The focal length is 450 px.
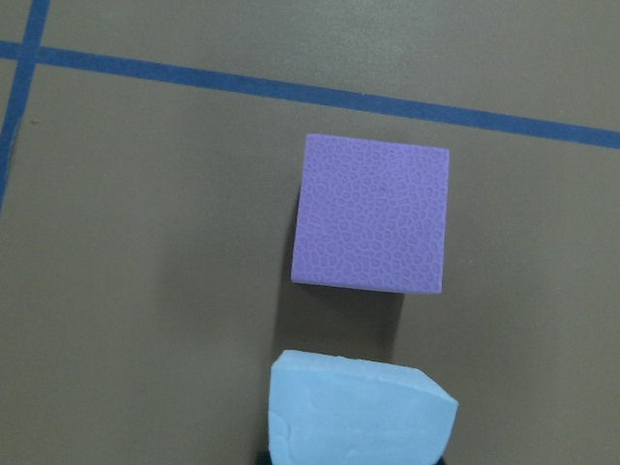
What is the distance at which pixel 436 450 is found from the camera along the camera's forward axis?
14.1cm

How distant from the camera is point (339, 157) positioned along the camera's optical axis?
187 millimetres

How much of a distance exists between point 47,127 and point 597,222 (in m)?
0.31

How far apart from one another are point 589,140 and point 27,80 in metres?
0.32

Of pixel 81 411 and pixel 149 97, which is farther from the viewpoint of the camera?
pixel 149 97

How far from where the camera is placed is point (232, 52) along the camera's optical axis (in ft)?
0.83

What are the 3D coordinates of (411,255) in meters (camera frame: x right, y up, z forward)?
(0.041, -0.010, 0.183)

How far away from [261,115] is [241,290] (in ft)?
0.32

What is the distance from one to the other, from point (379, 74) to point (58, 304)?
0.21m

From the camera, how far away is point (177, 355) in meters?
0.23

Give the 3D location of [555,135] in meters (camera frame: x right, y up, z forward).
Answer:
(0.140, 0.055, 0.254)

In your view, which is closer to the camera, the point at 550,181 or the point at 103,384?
the point at 103,384

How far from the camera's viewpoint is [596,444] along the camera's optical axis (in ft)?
0.77

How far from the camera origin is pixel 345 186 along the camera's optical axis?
0.18 m

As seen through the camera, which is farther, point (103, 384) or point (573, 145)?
point (573, 145)

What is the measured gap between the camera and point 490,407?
23.5 cm

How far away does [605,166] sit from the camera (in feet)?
0.83

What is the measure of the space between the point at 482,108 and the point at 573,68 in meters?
0.06

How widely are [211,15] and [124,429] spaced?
229 mm

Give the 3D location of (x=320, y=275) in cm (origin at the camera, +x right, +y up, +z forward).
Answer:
(0.4, -1.8, 18.0)

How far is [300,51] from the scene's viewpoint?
25.5 cm
